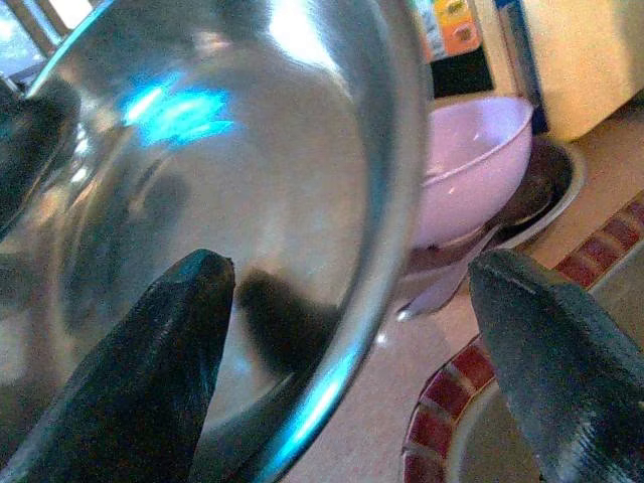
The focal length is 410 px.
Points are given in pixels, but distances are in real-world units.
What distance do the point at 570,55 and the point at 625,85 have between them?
0.06m

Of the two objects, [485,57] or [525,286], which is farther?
[485,57]

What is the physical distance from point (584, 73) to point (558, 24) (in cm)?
3.8

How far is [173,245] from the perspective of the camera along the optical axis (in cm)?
14.1

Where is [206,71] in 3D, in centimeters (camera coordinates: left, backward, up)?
(4.1, -14.5, 5.9)

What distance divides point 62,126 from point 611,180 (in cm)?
29.6

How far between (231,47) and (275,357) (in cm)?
10.2

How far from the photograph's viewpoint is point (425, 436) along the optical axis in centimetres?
17.2

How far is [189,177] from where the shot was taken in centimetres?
14.6

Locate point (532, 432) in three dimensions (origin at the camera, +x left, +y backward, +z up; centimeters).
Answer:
(-3.9, -7.3, -3.6)

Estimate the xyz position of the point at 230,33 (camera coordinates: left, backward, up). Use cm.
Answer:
(3.0, -13.4, 6.7)

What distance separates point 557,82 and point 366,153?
23.3cm

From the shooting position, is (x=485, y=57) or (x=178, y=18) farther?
(x=485, y=57)

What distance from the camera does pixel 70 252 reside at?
6.20 inches

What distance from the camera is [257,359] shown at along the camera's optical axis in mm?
100

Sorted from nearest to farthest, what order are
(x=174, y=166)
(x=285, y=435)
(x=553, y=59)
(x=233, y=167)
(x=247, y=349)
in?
(x=285, y=435)
(x=247, y=349)
(x=233, y=167)
(x=174, y=166)
(x=553, y=59)

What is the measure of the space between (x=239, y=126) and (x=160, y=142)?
42 millimetres

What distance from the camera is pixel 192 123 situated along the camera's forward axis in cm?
15.1

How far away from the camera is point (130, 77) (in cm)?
15.5

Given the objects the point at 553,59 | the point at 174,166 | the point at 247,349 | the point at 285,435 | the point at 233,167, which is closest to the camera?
the point at 285,435

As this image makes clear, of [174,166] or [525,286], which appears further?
[174,166]

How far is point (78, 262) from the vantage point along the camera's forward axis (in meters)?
0.16

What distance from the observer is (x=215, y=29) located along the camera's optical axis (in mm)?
136
